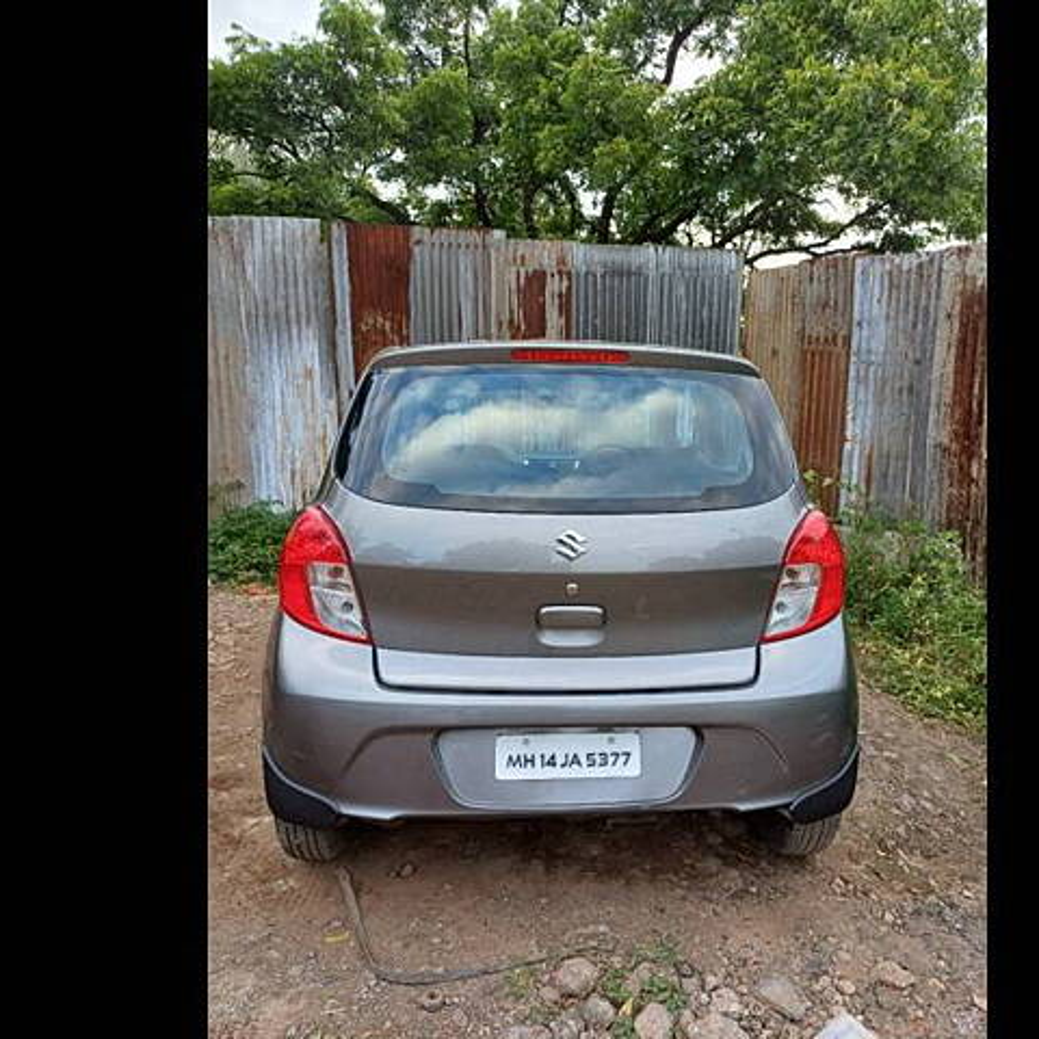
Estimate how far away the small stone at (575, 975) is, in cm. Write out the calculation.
Edges: (551, 977), (599, 977)
Physical span ≈ 12.5 cm
Span in pixels = 599 - 551 = 48 px
Focal length ≈ 760 px
Depth = focal length * physical span / span in pixels = 760 * 12.5 / 48 = 197.9 cm
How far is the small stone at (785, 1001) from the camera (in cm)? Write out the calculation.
Edges: (762, 978), (804, 1018)
Physical span ≈ 15.3 cm
Span in pixels = sqrt((804 - 762)^2 + (1018 - 978)^2) = 58 px
Depth = focal length * physical span / span in pixels = 760 * 15.3 / 58 = 200.5 cm
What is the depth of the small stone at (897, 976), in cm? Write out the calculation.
Edges: (875, 965), (911, 986)
Physical span ≈ 11.4 cm
Span in pixels = sqrt((911 - 875)^2 + (986 - 965)^2) = 42 px
Depth = focal length * physical span / span in pixels = 760 * 11.4 / 42 = 206.3 cm
